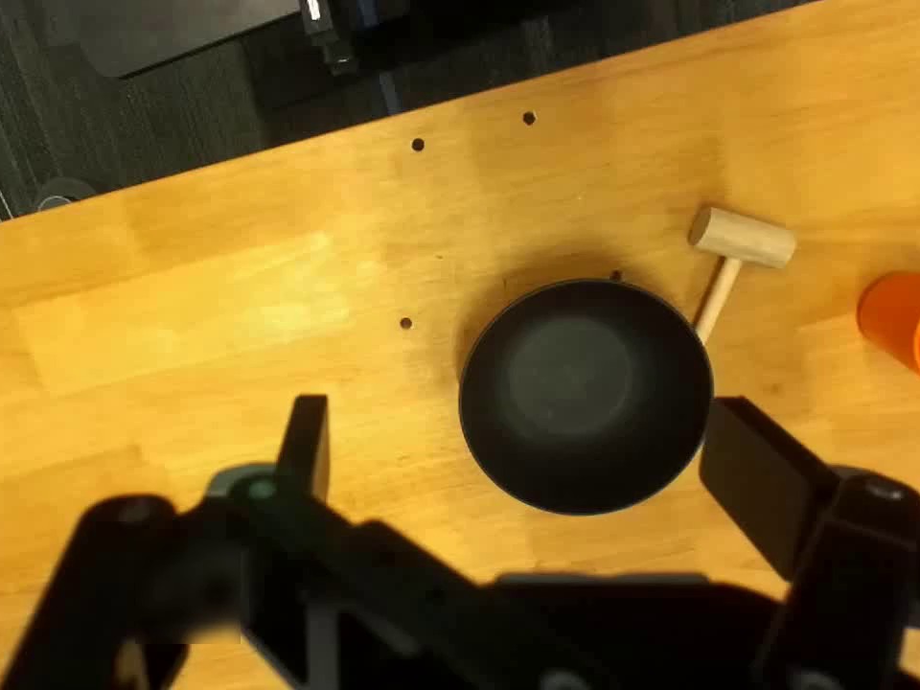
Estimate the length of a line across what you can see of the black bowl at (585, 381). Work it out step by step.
Actual span ≈ 16.5 cm
Opposite edges: (586, 280), (586, 514)
Span in pixels = 514 - 280 = 234 px
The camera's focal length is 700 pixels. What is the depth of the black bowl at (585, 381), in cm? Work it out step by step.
Depth = focal length · actual span / span in pixels = 700 · 16.5 / 234 = 49.4 cm
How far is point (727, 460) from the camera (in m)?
0.151
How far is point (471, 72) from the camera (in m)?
1.235
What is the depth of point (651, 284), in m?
0.525
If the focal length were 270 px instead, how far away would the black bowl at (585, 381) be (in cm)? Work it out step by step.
Depth = focal length · actual span / span in pixels = 270 · 16.5 / 234 = 19.0 cm
